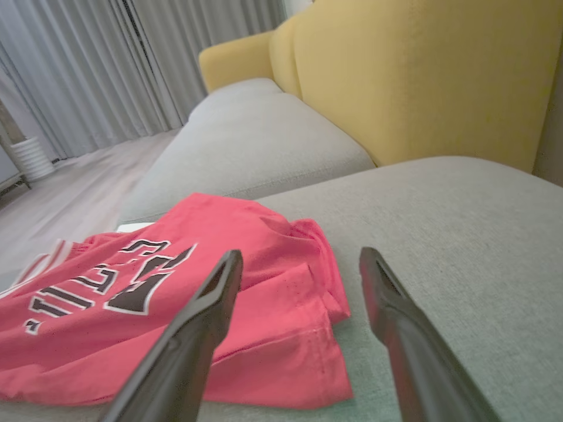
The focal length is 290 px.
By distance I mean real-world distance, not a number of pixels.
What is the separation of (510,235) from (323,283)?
172 mm

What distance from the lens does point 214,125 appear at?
1.00 meters

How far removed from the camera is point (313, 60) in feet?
3.52

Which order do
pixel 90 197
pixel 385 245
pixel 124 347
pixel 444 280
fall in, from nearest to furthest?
pixel 124 347 < pixel 444 280 < pixel 385 245 < pixel 90 197

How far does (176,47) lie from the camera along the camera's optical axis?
3.19 metres

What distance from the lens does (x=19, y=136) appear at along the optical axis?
9.039ft

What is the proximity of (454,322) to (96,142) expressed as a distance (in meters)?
4.09

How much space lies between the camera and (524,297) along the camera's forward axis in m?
0.18

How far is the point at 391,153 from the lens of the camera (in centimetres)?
57.9

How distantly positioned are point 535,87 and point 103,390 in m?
0.72

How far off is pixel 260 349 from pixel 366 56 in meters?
0.59

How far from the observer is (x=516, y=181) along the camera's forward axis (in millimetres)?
327

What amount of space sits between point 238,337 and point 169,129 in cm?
370.3

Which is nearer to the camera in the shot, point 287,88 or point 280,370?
point 280,370

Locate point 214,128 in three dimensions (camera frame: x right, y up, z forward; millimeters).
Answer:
(-213, 262, 960)

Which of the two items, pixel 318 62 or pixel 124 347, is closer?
pixel 124 347

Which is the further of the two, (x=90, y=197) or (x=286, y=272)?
(x=90, y=197)

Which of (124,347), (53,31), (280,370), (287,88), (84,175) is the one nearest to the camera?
(280,370)

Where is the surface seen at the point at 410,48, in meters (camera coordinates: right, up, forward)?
(0.207, 0.260, 0.468)

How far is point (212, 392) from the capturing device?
16.0 centimetres

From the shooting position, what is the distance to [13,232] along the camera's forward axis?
5.664ft

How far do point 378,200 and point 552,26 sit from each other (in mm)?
452

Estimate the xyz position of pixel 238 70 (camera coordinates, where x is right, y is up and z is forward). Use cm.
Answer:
(-35.3, 117.8, 254.7)
